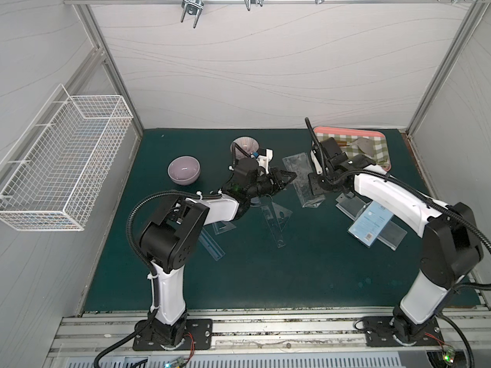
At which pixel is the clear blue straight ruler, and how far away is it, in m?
(211, 246), 0.907 m
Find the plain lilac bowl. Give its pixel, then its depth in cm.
(182, 170), 106.5 cm
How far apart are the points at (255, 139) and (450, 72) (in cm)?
75.4
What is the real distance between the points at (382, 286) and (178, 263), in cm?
61.8
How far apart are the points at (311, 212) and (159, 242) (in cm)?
59.1
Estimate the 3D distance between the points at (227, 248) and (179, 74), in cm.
64.9
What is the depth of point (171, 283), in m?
0.569
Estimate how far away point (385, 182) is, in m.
0.577
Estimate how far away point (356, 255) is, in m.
0.916
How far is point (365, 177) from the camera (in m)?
0.602
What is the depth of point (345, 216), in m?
0.984
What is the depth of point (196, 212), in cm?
53.0
